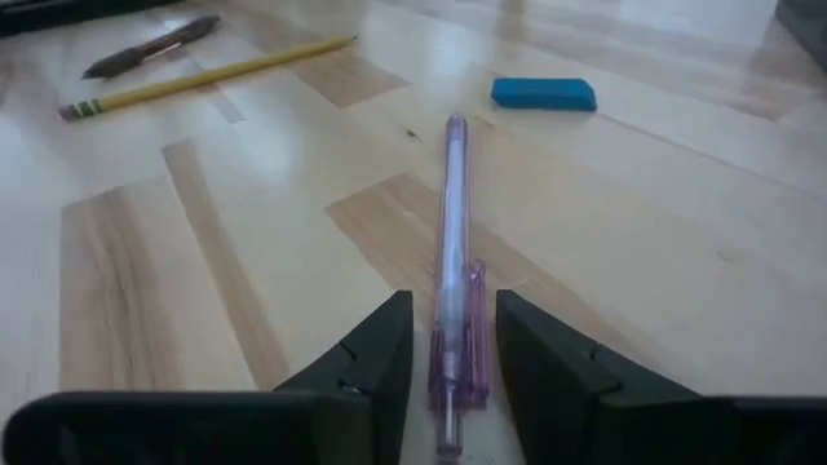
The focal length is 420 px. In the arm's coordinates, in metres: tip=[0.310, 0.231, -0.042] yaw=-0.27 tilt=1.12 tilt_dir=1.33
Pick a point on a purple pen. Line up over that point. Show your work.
Purple pen: at (458, 376)
Spot straight below the gripper: (455, 310)
Error right in the picture ≈ 0.000 m
Error up in the picture ≈ -0.019 m
Picture right, in the arm's axes = (cos(yaw), sin(yaw)) = (cos(-0.27), sin(-0.27)) = (0.964, -0.267)
Picture up, in the arm's axes = (-sin(yaw), cos(yaw)) = (0.267, 0.964)
Move = error right × picture right + error up × picture up = 0.000 × (0.964, -0.267) + (-0.019) × (0.267, 0.964) = (-0.005, -0.018) m
Target = tip + move = (0.310, 0.231) + (-0.005, -0.018) = (0.305, 0.213) m
Distance to move = √((-0.005)² + (-0.018)²) = 0.019 m
Lined up already (within 0.02 m)? 0.019 < 0.02, so yes
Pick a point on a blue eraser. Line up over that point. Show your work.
Blue eraser: at (518, 92)
Spot straight below the gripper: (455, 310)
Error right in the picture ≈ 0.037 m
Error up in the picture ≈ 0.120 m
Picture right, in the arm's axes = (cos(yaw), sin(yaw)) = (cos(-0.27), sin(-0.27)) = (0.964, -0.267)
Picture up, in the arm's axes = (-sin(yaw), cos(yaw)) = (0.267, 0.964)
Move = error right × picture right + error up × picture up = 0.037 × (0.964, -0.267) + 0.120 × (0.267, 0.964) = (0.068, 0.106) m
Target = tip + move = (0.310, 0.231) + (0.068, 0.106) = (0.378, 0.337) m
Distance to move = √(0.068² + 0.106²) = 0.126 m
Lined up already (within 0.02 m)? 0.126 ≥ 0.02, so no
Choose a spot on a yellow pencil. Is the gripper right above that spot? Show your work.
Yellow pencil: at (84, 109)
Spot straight below the gripper: (455, 310)
Error right in the picture ≈ -0.190 m
Error up in the picture ≈ 0.140 m
Picture right, in the arm's axes = (cos(yaw), sin(yaw)) = (cos(-0.27), sin(-0.27)) = (0.964, -0.267)
Picture up, in the arm's axes = (-sin(yaw), cos(yaw)) = (0.267, 0.964)
Move = error right × picture right + error up × picture up = -0.190 × (0.964, -0.267) + 0.140 × (0.267, 0.964) = (-0.146, 0.186) m
Target = tip + move = (0.310, 0.231) + (-0.146, 0.186) = (0.164, 0.417) m
Distance to move = √((-0.146)² + 0.186²) = 0.236 m
Lined up (within 0.02 m)? 0.236 ≥ 0.02, so no
